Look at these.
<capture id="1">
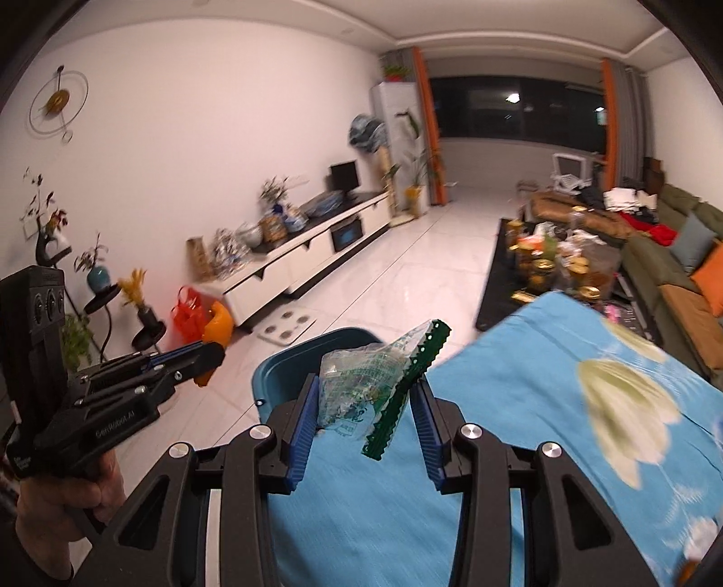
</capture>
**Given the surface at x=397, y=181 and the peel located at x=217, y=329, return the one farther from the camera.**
surface at x=397, y=181

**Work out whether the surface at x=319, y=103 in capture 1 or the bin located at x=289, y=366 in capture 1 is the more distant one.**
surface at x=319, y=103 in capture 1

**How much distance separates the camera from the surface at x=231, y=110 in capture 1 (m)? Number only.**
1.40

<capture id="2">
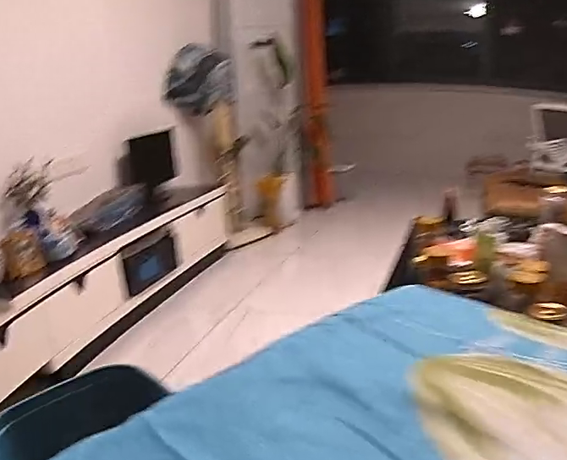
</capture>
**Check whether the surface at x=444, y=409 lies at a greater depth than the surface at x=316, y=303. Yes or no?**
No.

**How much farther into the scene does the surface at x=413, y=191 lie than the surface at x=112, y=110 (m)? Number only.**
1.78

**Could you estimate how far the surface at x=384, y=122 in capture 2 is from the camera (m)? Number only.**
4.83

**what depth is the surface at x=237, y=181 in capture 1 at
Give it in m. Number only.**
1.63

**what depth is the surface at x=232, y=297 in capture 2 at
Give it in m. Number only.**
2.53

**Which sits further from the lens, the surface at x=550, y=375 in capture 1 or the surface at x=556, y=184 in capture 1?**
surface at x=556, y=184 in capture 1

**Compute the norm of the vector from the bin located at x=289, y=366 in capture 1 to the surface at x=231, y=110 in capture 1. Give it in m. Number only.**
1.99

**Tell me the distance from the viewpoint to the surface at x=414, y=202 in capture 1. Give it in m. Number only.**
3.16

